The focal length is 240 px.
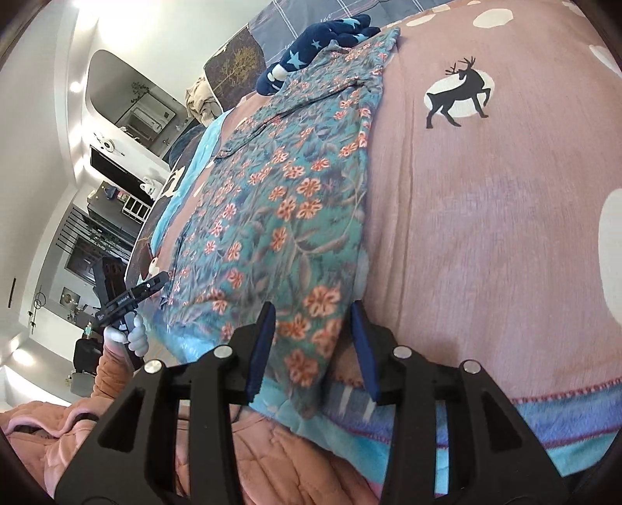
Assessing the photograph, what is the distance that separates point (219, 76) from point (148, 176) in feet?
8.067

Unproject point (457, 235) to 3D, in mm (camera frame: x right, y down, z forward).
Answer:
(73, -6, 103)

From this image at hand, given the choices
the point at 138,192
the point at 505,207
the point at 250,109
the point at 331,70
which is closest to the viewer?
the point at 505,207

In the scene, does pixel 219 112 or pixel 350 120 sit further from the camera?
pixel 219 112

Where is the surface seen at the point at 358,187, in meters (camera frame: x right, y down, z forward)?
(0.032, -0.040, 0.156)

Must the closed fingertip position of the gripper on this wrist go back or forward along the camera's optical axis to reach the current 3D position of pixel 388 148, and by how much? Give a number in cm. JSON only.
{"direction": "forward", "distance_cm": 3.1}

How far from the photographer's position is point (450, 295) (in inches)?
3.70

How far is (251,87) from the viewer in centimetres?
112.9

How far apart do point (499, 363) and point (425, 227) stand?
0.259 ft

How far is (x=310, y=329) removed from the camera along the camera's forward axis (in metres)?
0.122

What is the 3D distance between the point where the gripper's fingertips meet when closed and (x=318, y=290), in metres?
0.013

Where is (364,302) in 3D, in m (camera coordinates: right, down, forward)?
(0.029, 0.029, 0.123)

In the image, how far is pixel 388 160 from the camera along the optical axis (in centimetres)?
15.6

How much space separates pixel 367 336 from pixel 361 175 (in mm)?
111

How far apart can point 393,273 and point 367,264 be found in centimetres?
1.7

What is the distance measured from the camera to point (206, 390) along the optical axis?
0.180 ft

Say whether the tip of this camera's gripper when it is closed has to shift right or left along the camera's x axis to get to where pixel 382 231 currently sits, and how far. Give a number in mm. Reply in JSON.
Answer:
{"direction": "right", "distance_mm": 40}

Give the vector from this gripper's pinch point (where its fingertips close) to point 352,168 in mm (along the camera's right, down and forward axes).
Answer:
(30, -96, 42)

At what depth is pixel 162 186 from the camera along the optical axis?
9.314ft

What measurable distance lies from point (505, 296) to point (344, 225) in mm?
101

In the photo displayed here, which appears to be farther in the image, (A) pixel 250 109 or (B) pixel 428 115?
(A) pixel 250 109

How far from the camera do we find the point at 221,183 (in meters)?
0.404

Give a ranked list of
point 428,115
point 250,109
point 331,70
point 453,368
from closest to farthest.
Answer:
point 453,368, point 428,115, point 331,70, point 250,109

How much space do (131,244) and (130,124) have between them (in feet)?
7.594

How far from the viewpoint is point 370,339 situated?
8.6 cm

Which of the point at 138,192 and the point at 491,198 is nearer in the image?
the point at 491,198

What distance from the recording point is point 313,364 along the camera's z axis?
112mm
